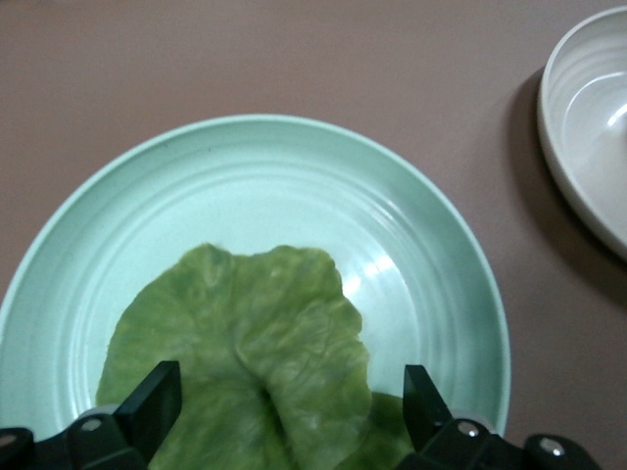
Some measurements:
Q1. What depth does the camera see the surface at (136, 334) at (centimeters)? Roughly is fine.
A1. I'd estimate 16 centimeters.

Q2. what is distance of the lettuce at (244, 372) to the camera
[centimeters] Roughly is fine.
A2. It's 15 centimeters away.

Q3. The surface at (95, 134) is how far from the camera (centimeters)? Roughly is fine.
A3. Approximately 21 centimeters.

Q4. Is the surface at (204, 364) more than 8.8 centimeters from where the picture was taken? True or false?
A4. True

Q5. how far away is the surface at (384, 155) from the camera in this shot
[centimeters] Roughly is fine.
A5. Close to 19 centimeters.

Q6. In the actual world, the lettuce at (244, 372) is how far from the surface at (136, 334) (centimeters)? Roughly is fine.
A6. That's roughly 5 centimeters.

